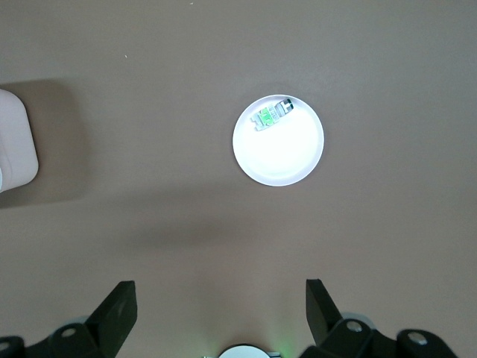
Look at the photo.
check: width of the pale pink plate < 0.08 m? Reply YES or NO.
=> NO
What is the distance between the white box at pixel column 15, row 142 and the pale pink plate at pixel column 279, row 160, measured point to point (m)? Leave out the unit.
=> 0.520
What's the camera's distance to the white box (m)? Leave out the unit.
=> 0.550
